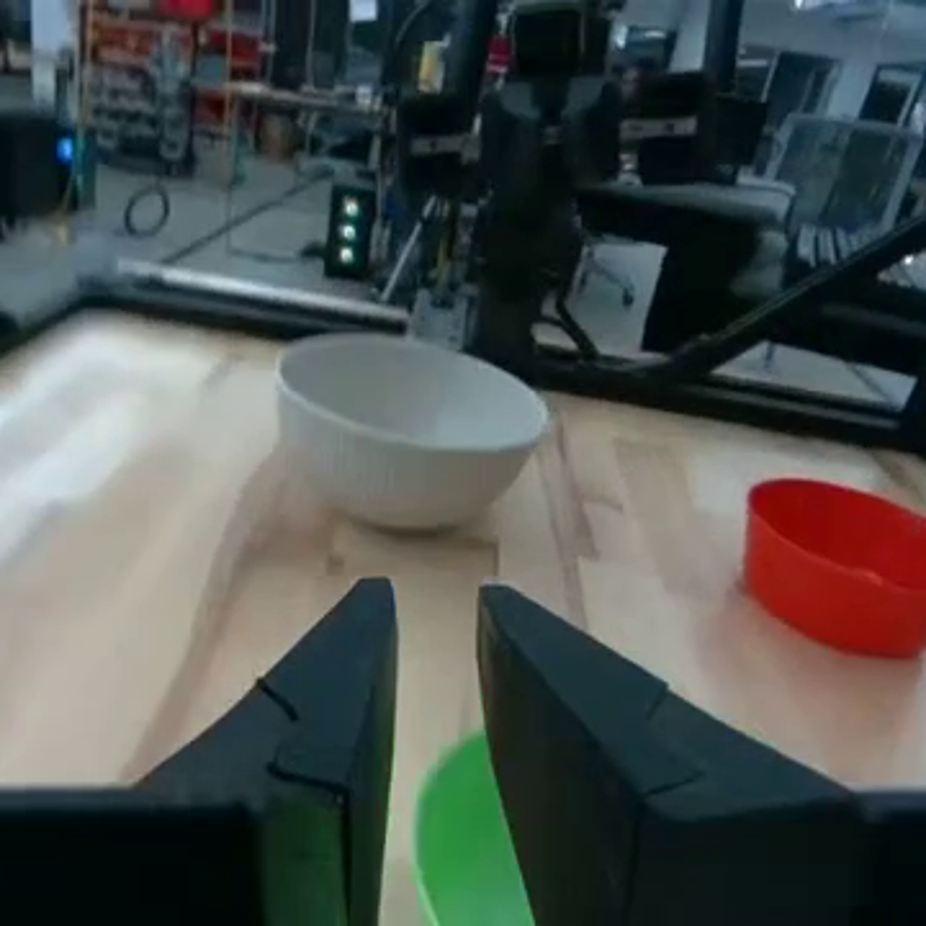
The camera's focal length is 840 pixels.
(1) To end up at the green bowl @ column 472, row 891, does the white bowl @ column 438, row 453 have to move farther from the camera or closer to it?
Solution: Closer
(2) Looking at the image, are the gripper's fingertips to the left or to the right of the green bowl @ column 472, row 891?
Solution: Left
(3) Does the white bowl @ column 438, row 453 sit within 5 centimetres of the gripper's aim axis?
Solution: No
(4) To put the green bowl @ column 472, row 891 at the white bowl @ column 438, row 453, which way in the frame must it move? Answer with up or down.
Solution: Up
